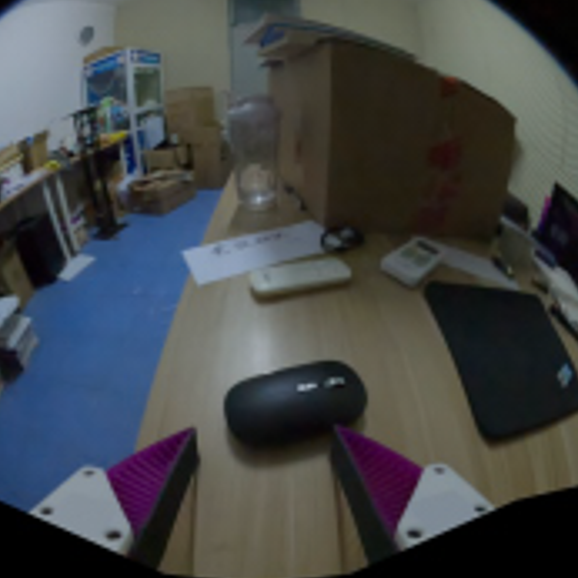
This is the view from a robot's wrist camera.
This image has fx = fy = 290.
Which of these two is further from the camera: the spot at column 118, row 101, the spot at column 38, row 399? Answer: the spot at column 118, row 101
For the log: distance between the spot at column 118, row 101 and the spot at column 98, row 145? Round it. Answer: 96 cm
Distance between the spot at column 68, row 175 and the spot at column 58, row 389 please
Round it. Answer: 208 cm
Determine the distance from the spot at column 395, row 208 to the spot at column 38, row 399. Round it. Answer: 143 cm
